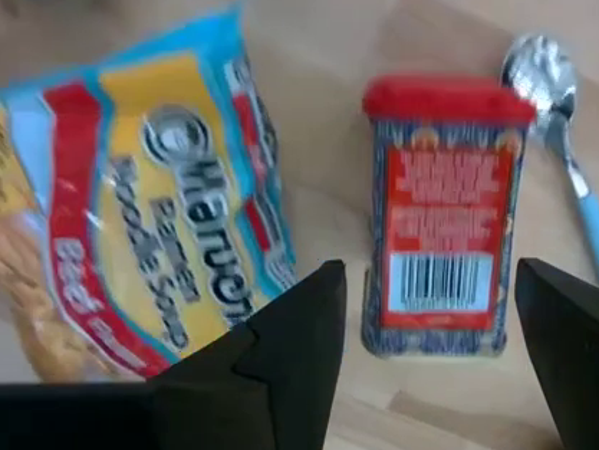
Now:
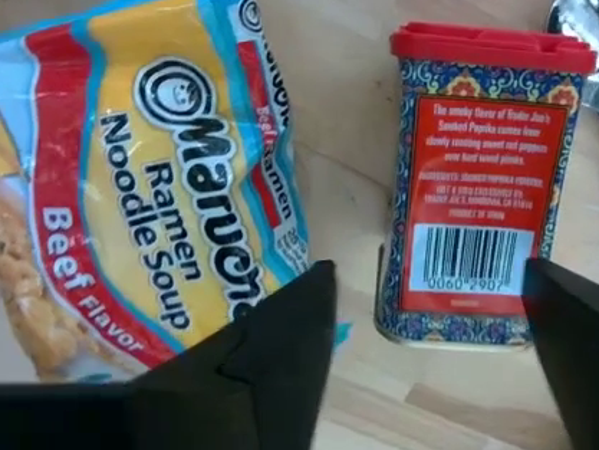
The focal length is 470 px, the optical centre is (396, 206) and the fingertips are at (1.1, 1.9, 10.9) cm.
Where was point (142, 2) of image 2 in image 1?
[148, 61]
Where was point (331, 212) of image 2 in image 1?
[316, 237]
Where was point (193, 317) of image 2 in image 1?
[192, 336]
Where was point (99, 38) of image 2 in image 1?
[110, 91]
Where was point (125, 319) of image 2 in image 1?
[130, 340]
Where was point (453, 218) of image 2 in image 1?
[423, 248]
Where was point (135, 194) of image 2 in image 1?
[141, 227]
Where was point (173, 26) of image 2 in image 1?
[175, 81]
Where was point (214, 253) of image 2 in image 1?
[211, 278]
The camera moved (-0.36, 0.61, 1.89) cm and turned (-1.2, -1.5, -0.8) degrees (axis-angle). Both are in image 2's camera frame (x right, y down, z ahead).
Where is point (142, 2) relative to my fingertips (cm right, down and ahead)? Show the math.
Same point in image 1: (148, 61)
Lens distortion: small
Corrected for the turn = (148, 61) rotated by (1.2, 1.5, 0.8) degrees = (164, 49)
Shift in y = 49 - 2 = 47 px
Pixels from centre = 49 - 206 = -157 px
Depth = (focal length * move down - pixels from centre * move ahead) / shift = (470 * 0.61 - (-157) * 1.89) / 47 = (286.7 - (-296.73)) / 47 = 583.43 / 47 = 12.4 cm
Right of the camera = (x - centre x) * depth / focal length = (142 - 396) * 12.4 / 470 = -6.7 cm
Down from the camera = (y - centre y) * depth / focal length = (2 - 206) * 12.4 / 470 = -5.4 cm
Offset = (right, down, depth) - fingertips = (-6.7, -5.4, 12.4) - (1.1, 1.9, 10.9) = (-7.8, -7.3, 1.5) cm
Between the fingers? no
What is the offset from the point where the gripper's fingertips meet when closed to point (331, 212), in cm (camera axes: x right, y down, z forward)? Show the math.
Same point in image 1: (316, 237)
Lens distortion: small
Corrected for the turn = (316, 237) rotated by (1.2, 1.5, 0.8) degrees = (328, 226)
Shift in y = 226 - 212 = 14 px
Pixels from centre = 226 - 206 = 20 px
Depth = (focal length * move down - pixels from centre * move ahead) / shift = (470 * 0.61 - 20 * 1.89) / 14 = (286.7 - 37.8) / 14 = 248.9 / 14 = 17.8 cm
Right of the camera = (x - centre x) * depth / focal length = (331 - 396) * 17.8 / 470 = -2.5 cm
Down from the camera = (y - centre y) * depth / focal length = (212 - 206) * 17.8 / 470 = 0.2 cm
Offset = (right, down, depth) - fingertips = (-2.5, 0.2, 17.8) - (1.1, 1.9, 10.9) = (-3.6, -1.7, 6.9) cm
Between the fingers? no
